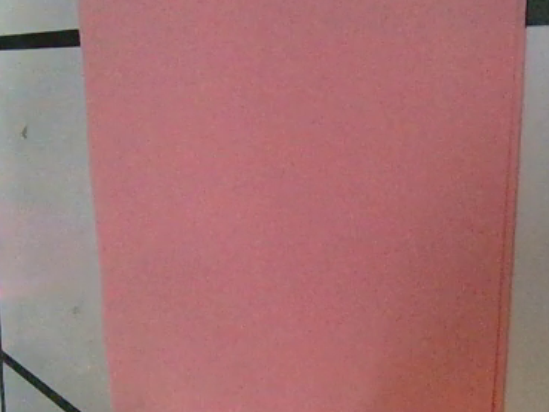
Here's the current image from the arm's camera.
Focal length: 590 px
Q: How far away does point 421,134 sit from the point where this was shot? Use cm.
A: 7.0 centimeters
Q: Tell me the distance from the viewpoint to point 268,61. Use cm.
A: 8.9 centimeters
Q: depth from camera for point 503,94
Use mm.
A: 62 millimeters
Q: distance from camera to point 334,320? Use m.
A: 0.083 meters
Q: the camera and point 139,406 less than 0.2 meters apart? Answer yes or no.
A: yes
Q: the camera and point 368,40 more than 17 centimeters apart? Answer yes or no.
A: no
